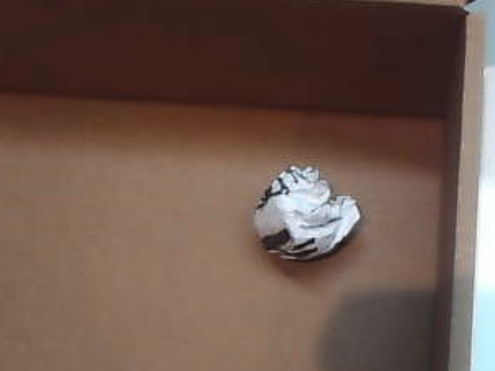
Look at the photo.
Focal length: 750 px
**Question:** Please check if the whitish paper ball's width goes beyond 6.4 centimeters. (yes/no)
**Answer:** No

